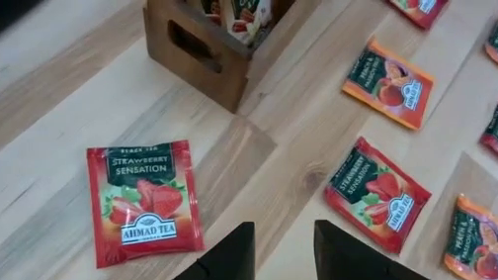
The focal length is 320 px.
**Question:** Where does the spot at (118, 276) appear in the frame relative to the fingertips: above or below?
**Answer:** In the frame, the spot at (118, 276) is below the fingertips.

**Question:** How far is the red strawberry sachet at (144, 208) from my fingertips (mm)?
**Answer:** Around 123 mm to the red strawberry sachet at (144, 208).

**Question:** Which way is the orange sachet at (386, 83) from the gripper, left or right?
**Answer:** Should be right.

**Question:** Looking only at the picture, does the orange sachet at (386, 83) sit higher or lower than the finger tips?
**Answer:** The orange sachet at (386, 83) is higher in the picture.

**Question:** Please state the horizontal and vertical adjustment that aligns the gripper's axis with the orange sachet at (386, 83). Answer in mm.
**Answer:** To line the gripper up with the orange sachet at (386, 83) in its own frame, it should move 101 mm right and 40 mm up.

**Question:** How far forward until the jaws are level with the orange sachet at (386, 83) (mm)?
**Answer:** About 194 mm along the axis.

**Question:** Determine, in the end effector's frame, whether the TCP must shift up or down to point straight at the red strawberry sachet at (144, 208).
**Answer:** In the gripper's own frame, the vertical direction toward the red strawberry sachet at (144, 208) is down.

